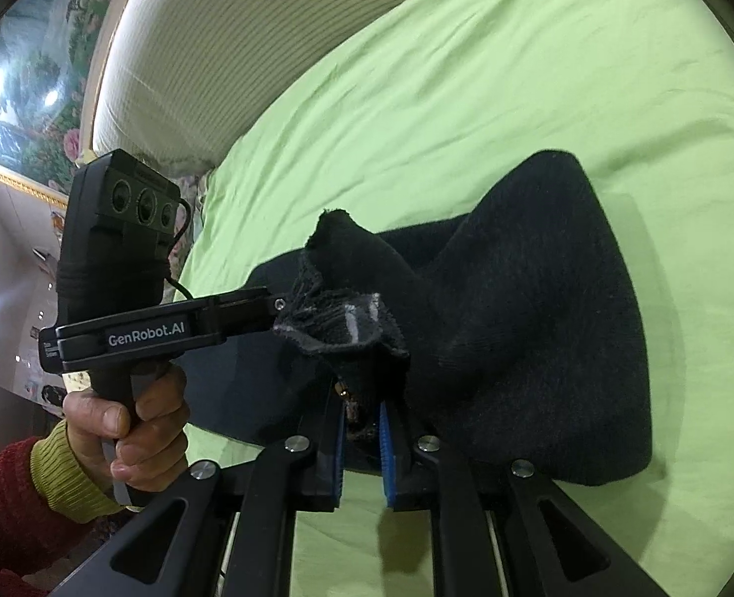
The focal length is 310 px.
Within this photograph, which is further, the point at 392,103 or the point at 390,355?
the point at 392,103

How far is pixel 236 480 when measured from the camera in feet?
0.21

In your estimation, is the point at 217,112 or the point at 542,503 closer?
the point at 542,503

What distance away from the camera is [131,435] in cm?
10.3

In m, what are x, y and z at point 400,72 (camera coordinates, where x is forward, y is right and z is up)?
(0.243, 0.035, 0.225)

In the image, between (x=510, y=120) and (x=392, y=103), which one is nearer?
(x=510, y=120)

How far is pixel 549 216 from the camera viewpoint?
0.12 m

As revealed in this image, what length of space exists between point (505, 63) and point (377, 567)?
0.36 m

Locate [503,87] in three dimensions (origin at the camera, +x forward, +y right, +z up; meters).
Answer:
(0.169, 0.101, 0.155)

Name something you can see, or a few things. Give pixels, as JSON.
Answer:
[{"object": "gilt-framed floral landscape painting", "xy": [29, 93]}, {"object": "pale ribbed padded headboard", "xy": [202, 62]}]

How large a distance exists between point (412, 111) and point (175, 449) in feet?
0.99

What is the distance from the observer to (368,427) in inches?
4.15

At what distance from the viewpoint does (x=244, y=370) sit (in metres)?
0.25

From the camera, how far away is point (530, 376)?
112 mm

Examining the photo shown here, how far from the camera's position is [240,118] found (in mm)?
430

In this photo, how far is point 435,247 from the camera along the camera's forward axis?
17.1 centimetres

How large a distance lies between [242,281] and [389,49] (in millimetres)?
314

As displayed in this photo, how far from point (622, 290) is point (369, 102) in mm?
282
